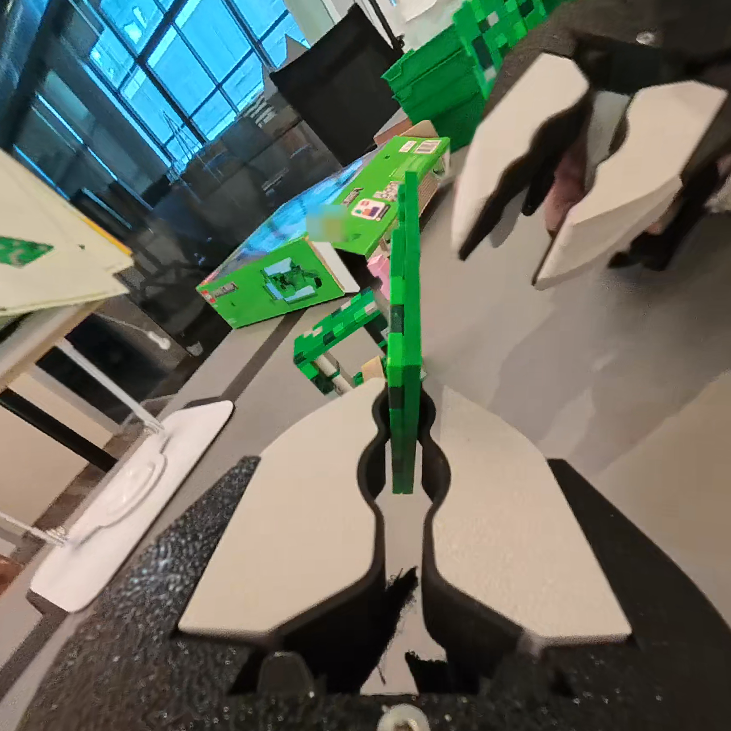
Need the farther of pixel column 50, row 104 and pixel column 57, row 252 from the camera.
pixel column 50, row 104
How far back from the lens is pixel column 509, row 264? Report lengths in cm. Roughly is fine.
36 cm
closer to camera: pixel column 297, row 499 or pixel column 244, row 326?
pixel column 297, row 499
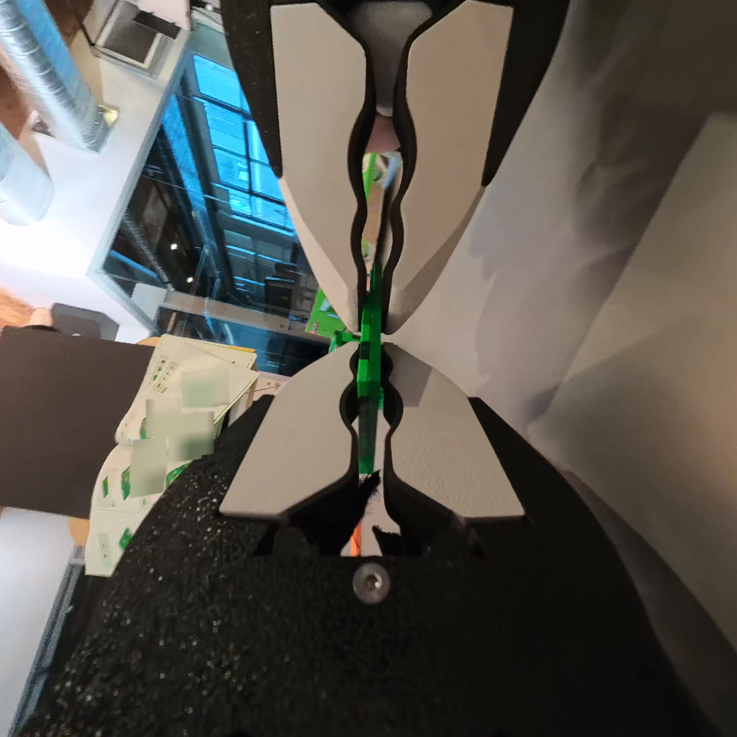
Need the farther of the flat green lego plate assembly located at column 367, row 379 and the black board located at column 60, row 418 from the camera.
the black board
How far back from the lens is pixel column 384, row 576? Report lengths in cm. Roughly is fine.
5 cm
closer to camera: pixel column 406, row 415 or pixel column 34, row 62?
pixel column 406, row 415
